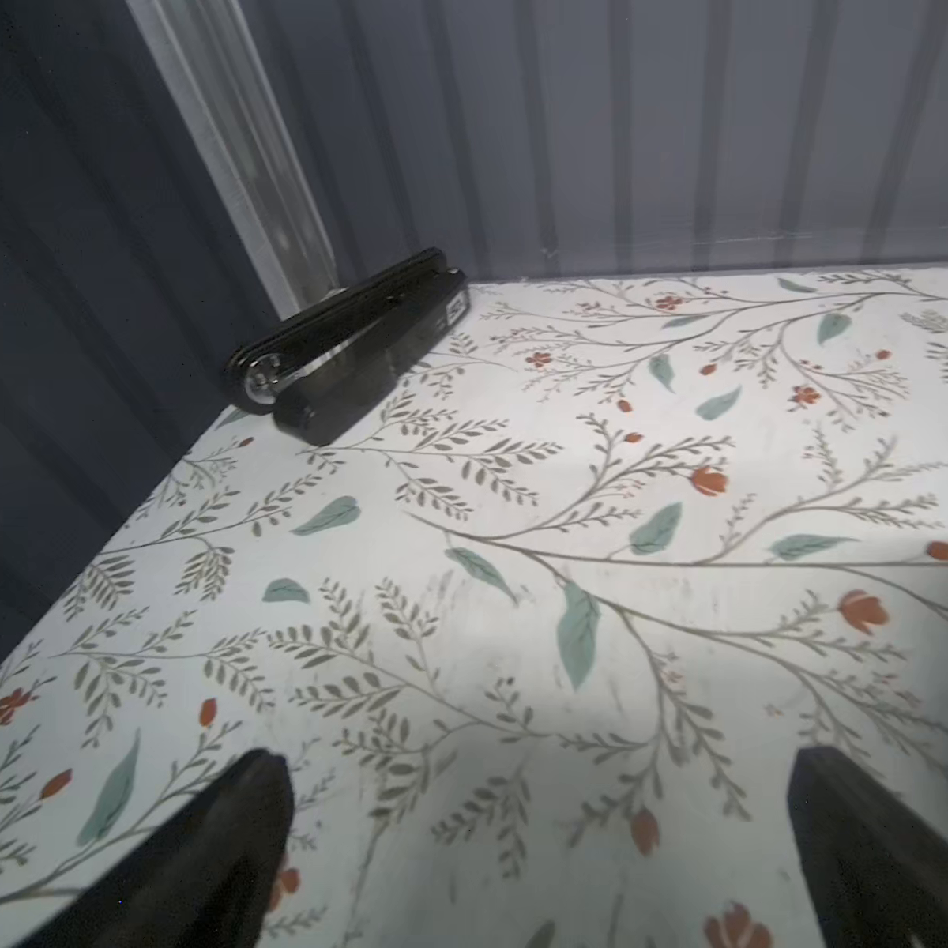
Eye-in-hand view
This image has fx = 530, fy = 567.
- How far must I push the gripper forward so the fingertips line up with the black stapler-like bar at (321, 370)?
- 21.6 centimeters.
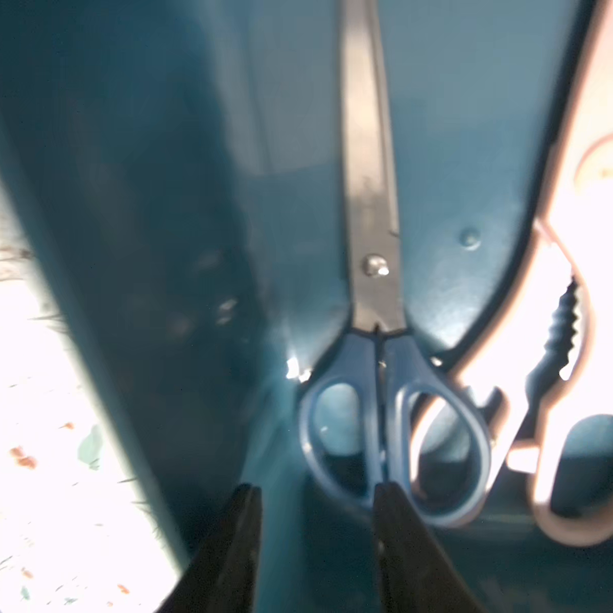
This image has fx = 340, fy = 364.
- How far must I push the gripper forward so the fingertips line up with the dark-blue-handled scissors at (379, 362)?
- 3.7 centimeters.
